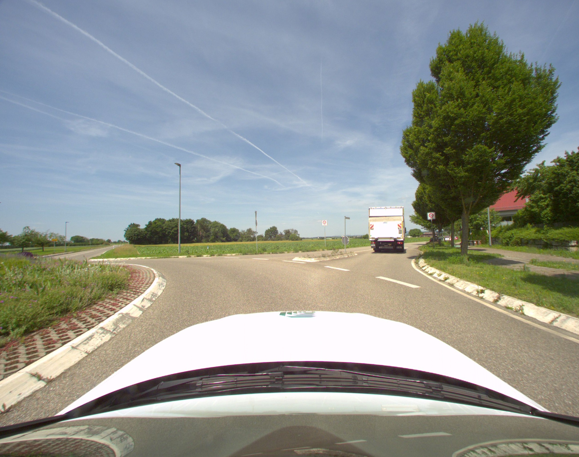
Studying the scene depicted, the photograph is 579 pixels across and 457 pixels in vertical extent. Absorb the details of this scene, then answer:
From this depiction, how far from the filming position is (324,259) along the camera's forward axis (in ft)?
41.8

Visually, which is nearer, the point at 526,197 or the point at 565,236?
the point at 565,236

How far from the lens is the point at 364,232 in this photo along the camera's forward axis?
17.2 m

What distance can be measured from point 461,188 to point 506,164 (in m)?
1.51

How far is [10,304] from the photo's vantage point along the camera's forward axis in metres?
3.36

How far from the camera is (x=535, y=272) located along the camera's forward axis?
6.44 m

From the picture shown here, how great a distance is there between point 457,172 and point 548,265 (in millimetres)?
4953

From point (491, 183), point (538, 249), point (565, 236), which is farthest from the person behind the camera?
point (538, 249)

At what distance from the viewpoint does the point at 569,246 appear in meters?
12.5

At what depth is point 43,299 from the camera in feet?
12.1

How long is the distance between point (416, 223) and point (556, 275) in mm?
41570

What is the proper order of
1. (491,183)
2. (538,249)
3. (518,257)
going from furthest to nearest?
(538,249)
(518,257)
(491,183)

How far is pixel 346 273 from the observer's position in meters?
8.11

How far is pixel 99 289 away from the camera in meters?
4.92

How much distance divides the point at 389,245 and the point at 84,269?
1923 centimetres

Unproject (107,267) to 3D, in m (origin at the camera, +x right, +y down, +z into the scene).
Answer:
(-5.44, 1.15, 6.69)

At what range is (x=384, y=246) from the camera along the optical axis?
17175mm

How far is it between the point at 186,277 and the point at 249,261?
520cm

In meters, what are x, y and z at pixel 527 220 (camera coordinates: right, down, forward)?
(22.87, -0.78, 20.53)

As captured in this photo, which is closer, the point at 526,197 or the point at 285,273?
the point at 285,273

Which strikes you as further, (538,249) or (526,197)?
(526,197)

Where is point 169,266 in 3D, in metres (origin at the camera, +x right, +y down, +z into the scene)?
(-5.78, 1.85, 10.77)

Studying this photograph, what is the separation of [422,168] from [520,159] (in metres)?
3.11
